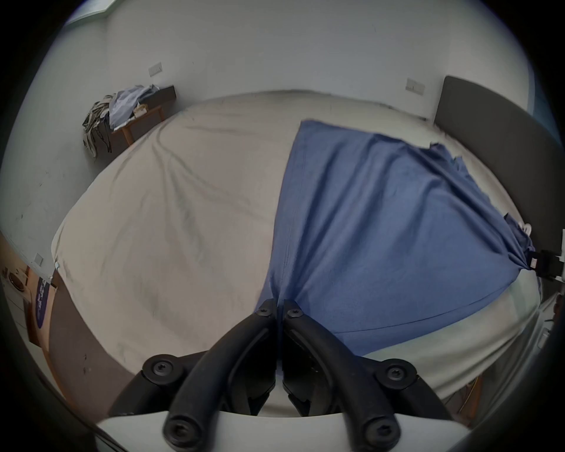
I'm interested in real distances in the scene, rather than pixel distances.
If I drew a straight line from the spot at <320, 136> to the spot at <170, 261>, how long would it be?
Approximately 38.8 cm.

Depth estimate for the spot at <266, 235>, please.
Approximately 19.8 cm.

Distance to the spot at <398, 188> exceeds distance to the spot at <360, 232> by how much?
Approximately 5.1 cm.

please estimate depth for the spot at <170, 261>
Approximately 17.7 cm.

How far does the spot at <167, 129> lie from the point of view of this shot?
Approximately 55.8 cm.

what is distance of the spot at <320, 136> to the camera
Approximately 35.3 cm.

